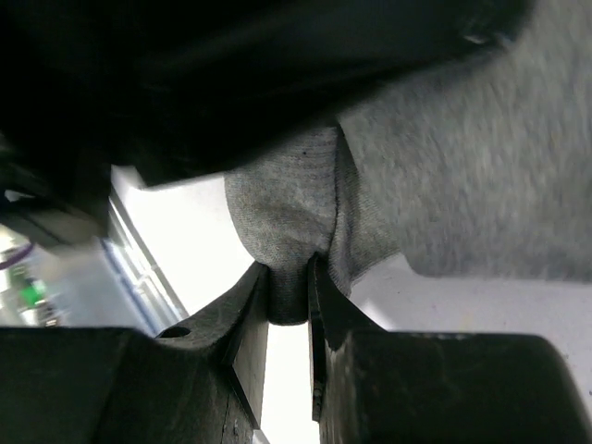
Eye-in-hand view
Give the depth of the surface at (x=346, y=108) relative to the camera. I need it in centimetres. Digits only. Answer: 7.3
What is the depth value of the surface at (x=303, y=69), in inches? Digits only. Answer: 2.5
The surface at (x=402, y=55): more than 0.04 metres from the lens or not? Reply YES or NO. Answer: YES
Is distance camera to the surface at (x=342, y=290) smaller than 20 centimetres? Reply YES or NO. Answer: YES
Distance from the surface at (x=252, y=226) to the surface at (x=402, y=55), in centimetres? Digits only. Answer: 7.8
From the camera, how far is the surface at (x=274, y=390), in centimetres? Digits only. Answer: 24.0
